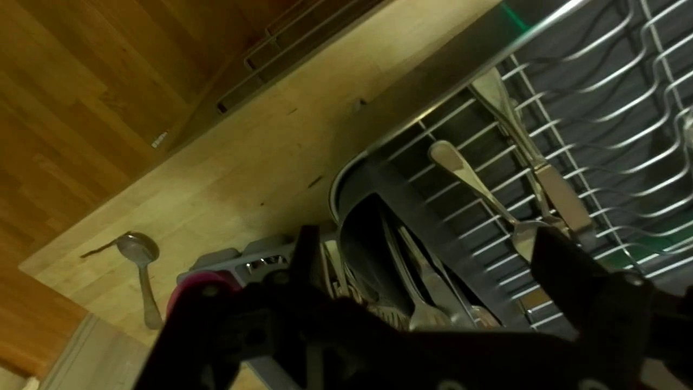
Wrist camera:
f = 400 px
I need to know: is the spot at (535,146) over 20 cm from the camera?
yes
